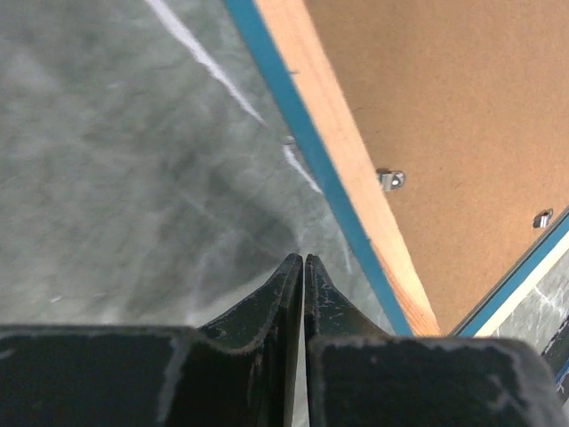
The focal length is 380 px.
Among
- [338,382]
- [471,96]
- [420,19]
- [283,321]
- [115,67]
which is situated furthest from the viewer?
[471,96]

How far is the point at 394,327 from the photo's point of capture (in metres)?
0.20

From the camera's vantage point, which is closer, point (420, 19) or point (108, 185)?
point (108, 185)

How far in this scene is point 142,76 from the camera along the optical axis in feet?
0.37

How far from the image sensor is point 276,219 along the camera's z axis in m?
0.15

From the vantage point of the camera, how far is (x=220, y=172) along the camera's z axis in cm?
13.3

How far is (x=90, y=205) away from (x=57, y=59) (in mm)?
40

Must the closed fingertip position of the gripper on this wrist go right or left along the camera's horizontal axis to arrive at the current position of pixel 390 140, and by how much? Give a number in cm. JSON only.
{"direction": "right", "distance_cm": 3.5}

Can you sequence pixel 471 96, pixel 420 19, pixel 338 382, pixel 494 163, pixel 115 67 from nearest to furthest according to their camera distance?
1. pixel 338 382
2. pixel 115 67
3. pixel 420 19
4. pixel 471 96
5. pixel 494 163

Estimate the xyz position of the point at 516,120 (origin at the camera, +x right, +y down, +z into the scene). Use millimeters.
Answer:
(120, -48, 187)

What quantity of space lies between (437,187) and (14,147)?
15.6cm

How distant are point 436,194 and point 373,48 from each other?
0.07m

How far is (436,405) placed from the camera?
0.03 m

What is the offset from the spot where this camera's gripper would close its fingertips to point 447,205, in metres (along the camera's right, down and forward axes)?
(0.072, -0.022, 0.030)

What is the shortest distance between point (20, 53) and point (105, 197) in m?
0.04

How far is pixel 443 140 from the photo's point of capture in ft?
0.54

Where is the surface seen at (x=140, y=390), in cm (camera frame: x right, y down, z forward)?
(-1.2, 1.4, 3.2)

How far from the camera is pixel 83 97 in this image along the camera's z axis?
109mm

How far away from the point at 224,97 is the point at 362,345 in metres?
0.11

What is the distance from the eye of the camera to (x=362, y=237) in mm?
155

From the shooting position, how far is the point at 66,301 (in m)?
0.12

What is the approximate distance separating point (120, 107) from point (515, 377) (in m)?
0.12

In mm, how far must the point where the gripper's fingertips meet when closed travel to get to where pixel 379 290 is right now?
50

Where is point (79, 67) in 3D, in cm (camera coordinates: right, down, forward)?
(-5.4, -3.9, 10.7)

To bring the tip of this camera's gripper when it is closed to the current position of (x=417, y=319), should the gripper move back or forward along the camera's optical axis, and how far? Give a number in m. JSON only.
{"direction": "forward", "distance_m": 0.029}

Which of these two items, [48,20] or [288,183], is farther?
[288,183]
